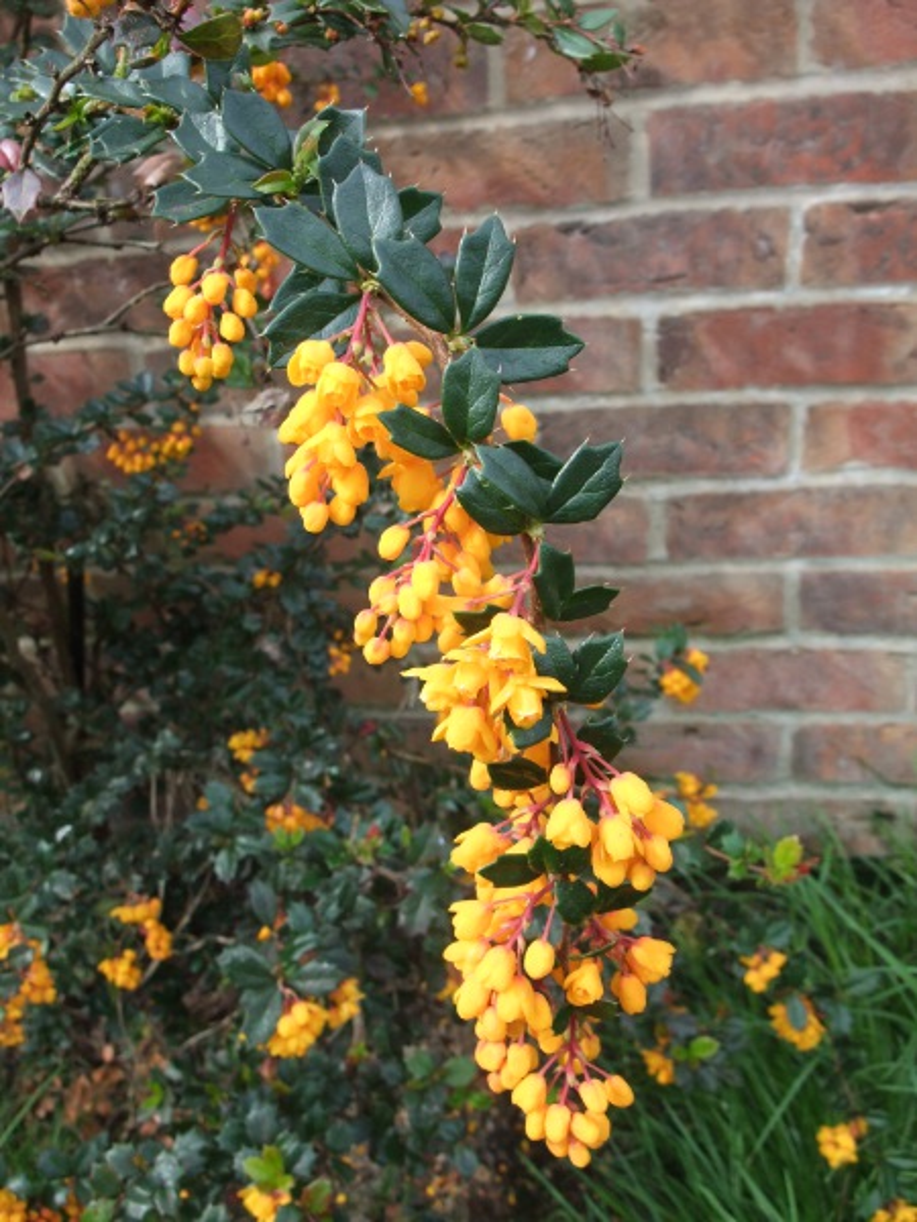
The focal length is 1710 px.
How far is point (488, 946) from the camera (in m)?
0.769
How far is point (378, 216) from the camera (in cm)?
72.1
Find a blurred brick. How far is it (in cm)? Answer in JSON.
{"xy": [653, 255], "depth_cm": 133.1}
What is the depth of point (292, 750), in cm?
130.0
